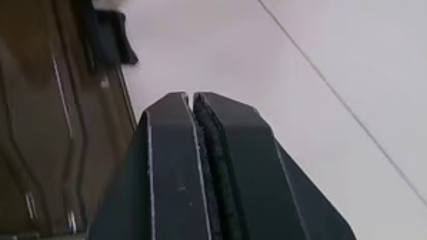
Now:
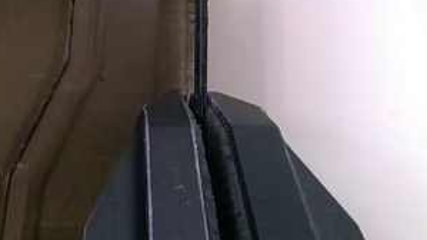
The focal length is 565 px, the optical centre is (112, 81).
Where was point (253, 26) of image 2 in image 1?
hidden
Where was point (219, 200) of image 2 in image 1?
on the gripper
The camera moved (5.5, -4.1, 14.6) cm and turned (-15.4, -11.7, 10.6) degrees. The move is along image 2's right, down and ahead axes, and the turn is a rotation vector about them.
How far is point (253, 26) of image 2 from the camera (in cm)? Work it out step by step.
In image 1: hidden, so can't triangulate
Depth ≈ 12.0 cm
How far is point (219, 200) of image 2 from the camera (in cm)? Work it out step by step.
In image 1: it moves with the camera, so can't triangulate
Depth ≈ 6.9 cm
